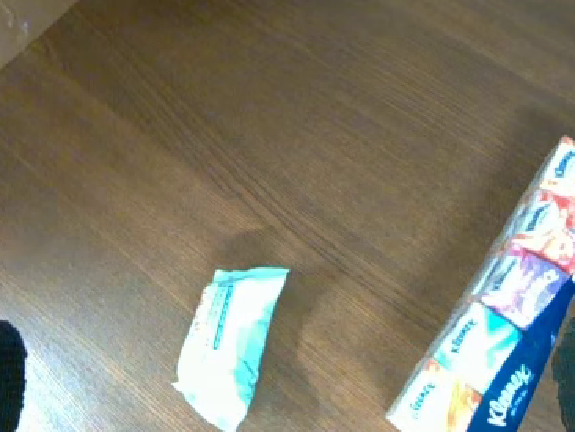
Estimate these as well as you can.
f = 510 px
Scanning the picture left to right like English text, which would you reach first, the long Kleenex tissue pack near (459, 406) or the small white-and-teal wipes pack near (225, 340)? the small white-and-teal wipes pack
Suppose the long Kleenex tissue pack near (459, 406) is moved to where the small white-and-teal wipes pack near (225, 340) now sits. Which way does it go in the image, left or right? left
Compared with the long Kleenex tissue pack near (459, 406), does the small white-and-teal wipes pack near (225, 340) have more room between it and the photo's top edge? no
